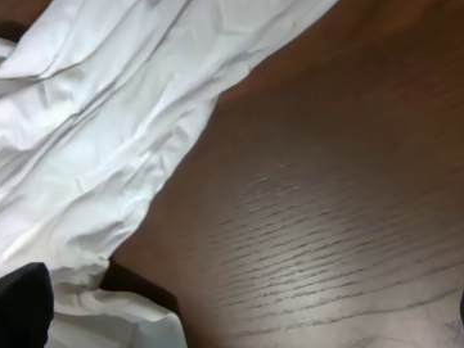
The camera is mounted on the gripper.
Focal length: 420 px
Measured along the approach axis, the fingertips are short of the white fabric at (30, 136) by 7.5 in.
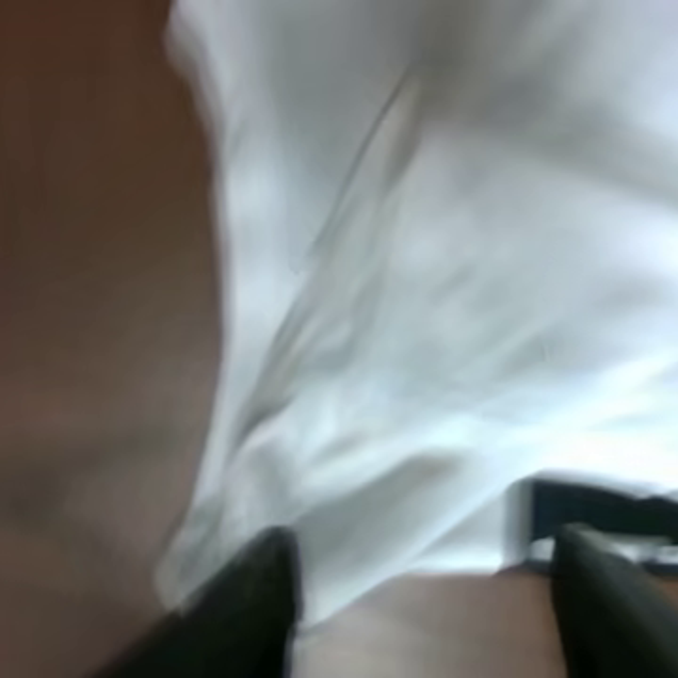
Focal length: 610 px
Measured along the approach axis, the fingertips are short of the white fabric at (620, 226) by 5.4 in.
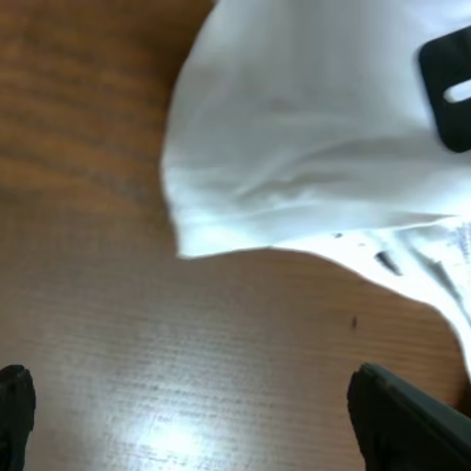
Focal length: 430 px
Measured along the approach axis, the fingertips are short of the white fabric at (310, 168) by 4.4 in.
